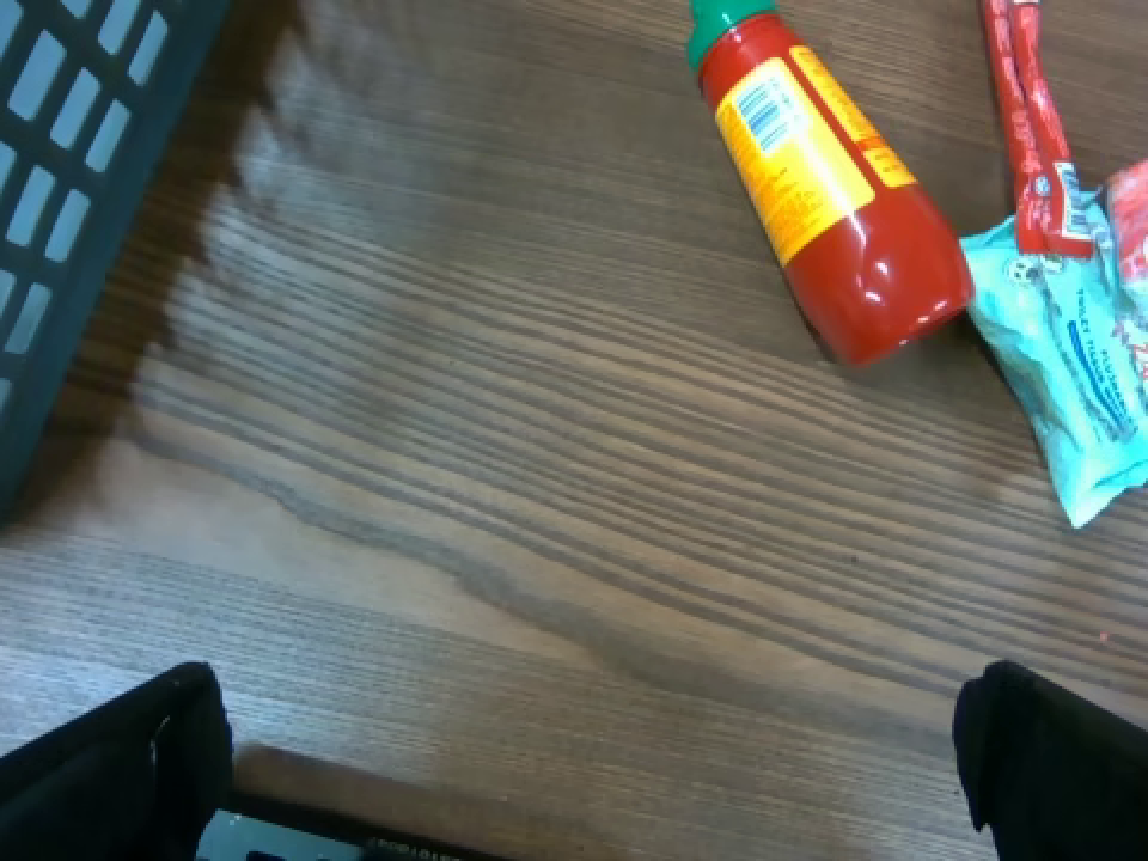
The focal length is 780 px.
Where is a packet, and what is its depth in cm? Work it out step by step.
Position in the image: (1084, 357)
Edges: (1031, 253), (1140, 485)
Size in the image = √((1140 − 1031)² + (485 − 253)²) = 256 px
True size ≈ 10.4 cm
Depth = focal length × true size ÷ size in the image = 780 × 10.4 ÷ 256 = 31.7 cm
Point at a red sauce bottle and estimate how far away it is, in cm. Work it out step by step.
Position in the image: (866, 242)
Edges: (751, 197), (877, 133)
Size in the image = √((877 − 751)² + (197 − 133)²) = 141 px
True size ≈ 5.2 cm
Depth = focal length × true size ÷ size in the image = 780 × 5.2 ÷ 141 = 28.8 cm
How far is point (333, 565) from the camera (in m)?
0.327
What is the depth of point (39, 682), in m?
0.321
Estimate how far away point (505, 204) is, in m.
0.340
